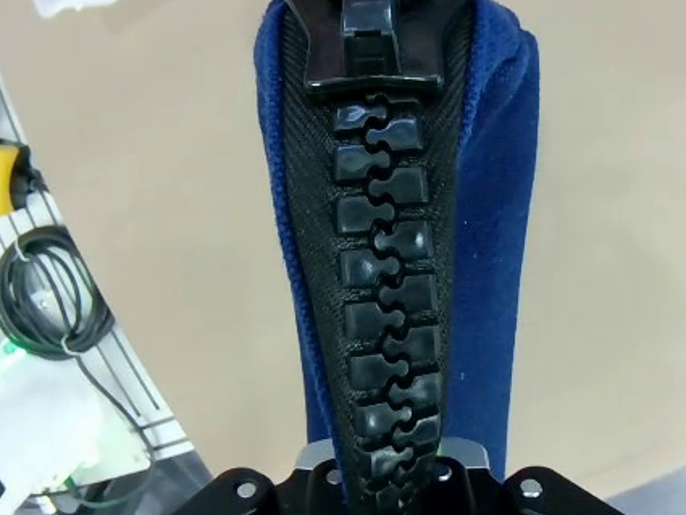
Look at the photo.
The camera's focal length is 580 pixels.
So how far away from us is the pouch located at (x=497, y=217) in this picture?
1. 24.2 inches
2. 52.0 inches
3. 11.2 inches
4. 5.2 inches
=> 4
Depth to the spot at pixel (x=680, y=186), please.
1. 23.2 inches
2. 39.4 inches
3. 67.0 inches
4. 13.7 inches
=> 4
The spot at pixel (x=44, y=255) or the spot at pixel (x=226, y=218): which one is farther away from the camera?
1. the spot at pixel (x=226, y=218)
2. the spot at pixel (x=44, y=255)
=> 2
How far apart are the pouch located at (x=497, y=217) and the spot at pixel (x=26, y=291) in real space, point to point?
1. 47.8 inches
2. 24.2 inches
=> 2
